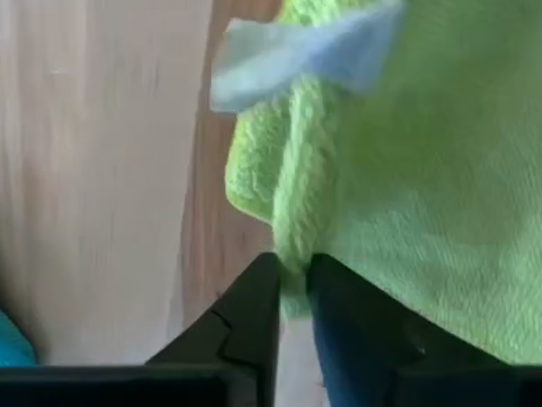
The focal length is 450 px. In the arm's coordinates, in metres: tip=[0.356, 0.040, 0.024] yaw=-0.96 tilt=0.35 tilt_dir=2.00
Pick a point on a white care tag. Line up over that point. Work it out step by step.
White care tag: pixel (270, 52)
Spot straight below the gripper: (327, 233)
Offset right in the image ≈ -0.014 m
Offset up in the image ≈ 0.052 m
Image right, in the arm's axes = (cos(yaw), sin(yaw)) = (cos(-0.96), sin(-0.96)) = (0.574, -0.819)
Image up, in the arm's axes = (-sin(yaw), cos(yaw)) = (0.819, 0.574)
Move = offset right * image right + offset up * image up = -0.014 * (0.574, -0.819) + 0.052 * (0.819, 0.574) = (0.035, 0.041) m
Goal = tip + move = (0.356, 0.040) + (0.035, 0.041) = (0.391, 0.081) m
Distance to move = sqrt(0.035^2 + 0.041^2) = 0.054 m
Lined up before moving (within 0.02 m)? 0.054 >= 0.02, so no
